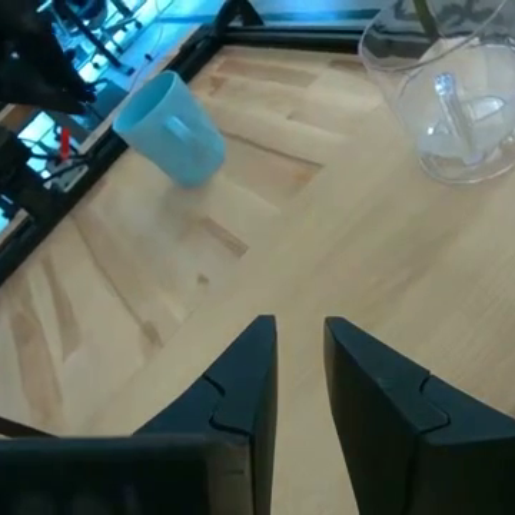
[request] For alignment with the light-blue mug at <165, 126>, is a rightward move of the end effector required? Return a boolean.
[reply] false
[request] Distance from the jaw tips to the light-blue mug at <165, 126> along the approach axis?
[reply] Close to 37.8 cm.
